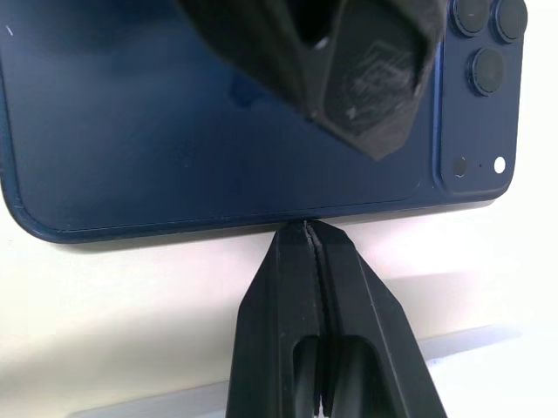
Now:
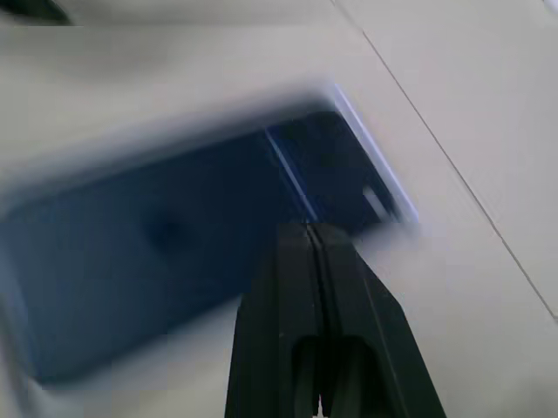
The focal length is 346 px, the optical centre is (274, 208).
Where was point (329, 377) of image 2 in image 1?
on the gripper
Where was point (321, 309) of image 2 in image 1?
on the gripper
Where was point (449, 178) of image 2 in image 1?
out of view
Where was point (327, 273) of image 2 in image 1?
on the gripper
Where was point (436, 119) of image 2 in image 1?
out of view
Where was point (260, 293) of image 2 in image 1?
on the gripper
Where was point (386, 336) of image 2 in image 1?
on the gripper
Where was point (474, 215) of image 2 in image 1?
out of view
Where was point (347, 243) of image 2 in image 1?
on the gripper
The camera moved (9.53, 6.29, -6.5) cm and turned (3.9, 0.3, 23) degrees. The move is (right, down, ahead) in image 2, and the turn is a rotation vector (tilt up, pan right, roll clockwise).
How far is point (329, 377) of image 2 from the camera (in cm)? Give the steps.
Same point in image 1: it moves with the camera, so can't triangulate
Estimated depth ≈ 6.3 cm
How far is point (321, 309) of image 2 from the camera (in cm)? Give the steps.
Same point in image 1: it moves with the camera, so can't triangulate
Estimated depth ≈ 6.3 cm
